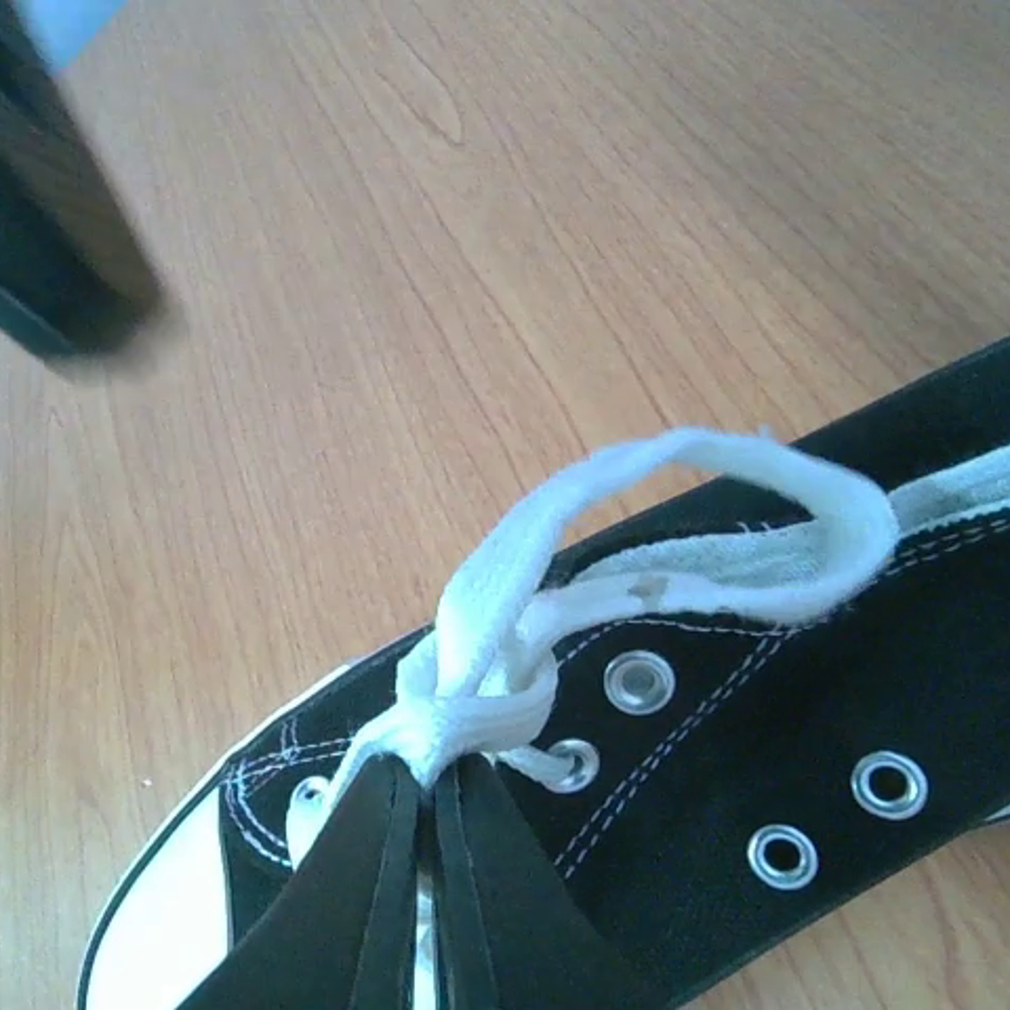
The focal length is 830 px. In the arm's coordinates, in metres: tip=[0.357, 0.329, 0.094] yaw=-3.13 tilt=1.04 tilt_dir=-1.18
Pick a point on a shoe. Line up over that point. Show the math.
Shoe: at (748, 699)
Where the gripper would land: (573, 831)
Gap right in the image ≈ 0.030 m
Gap up in the image ≈ 0.016 m
Image right, in the arm's axes = (cos(yaw), sin(yaw)) = (cos(-3.13), sin(-3.13)) = (-1.000, -0.012)
Image up, in the arm's axes = (-sin(yaw), cos(yaw)) = (0.012, -1.000)
Move = gap right · image right + gap up · image up = 0.030 · (-1.000, -0.012) + 0.016 · (0.012, -1.000) = (-0.030, -0.016) m
Goal = tip + move = (0.357, 0.329) + (-0.030, -0.016) = (0.327, 0.313) m
Length of the move = √((-0.030)² + (-0.016)²) = 0.034 m
Lined up already (within 0.02 m)? 0.034 ≥ 0.02, so no
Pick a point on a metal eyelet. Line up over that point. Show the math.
Metal eyelet: at (889, 783)
Where the gripper would land: (573, 831)
Gap right in the image ≈ 0.045 m
Gap up in the image ≈ 0.003 m
Image right, in the arm's axes = (cos(yaw), sin(yaw)) = (cos(-3.13), sin(-3.13)) = (-1.000, -0.012)
Image up, in the arm's axes = (-sin(yaw), cos(yaw)) = (0.012, -1.000)
Move = gap right · image right + gap up · image up = 0.045 · (-1.000, -0.012) + 0.003 · (0.012, -1.000) = (-0.045, -0.004) m
Goal = tip + move = (0.357, 0.329) + (-0.045, -0.004) = (0.312, 0.325) m
Length of the move = √((-0.045)² + (-0.004)²) = 0.045 m
Lined up already (within 0.02 m)? 0.045 ≥ 0.02, so no
